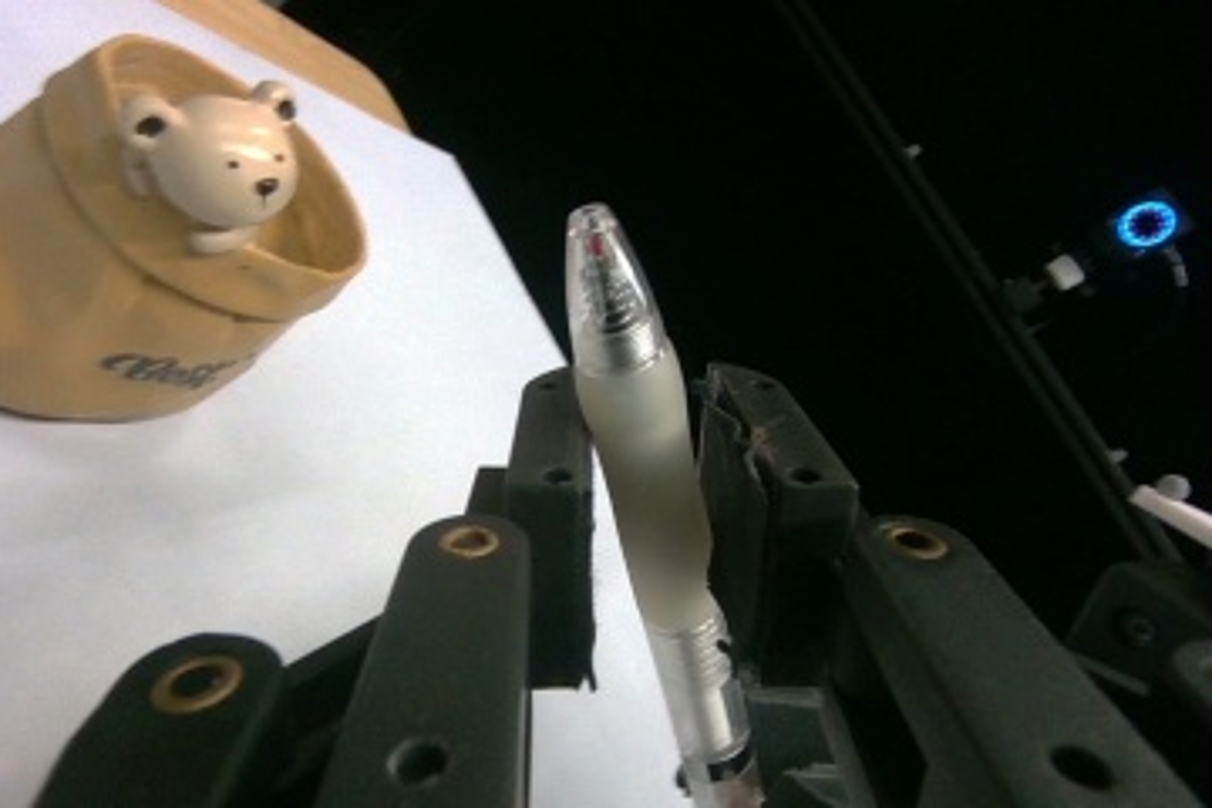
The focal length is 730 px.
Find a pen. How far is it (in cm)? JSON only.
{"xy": [631, 388], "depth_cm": 8.6}
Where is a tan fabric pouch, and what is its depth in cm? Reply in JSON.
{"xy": [85, 324], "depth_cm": 16.2}
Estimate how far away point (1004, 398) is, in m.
0.970
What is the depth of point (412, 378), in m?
0.346
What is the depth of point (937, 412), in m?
1.002
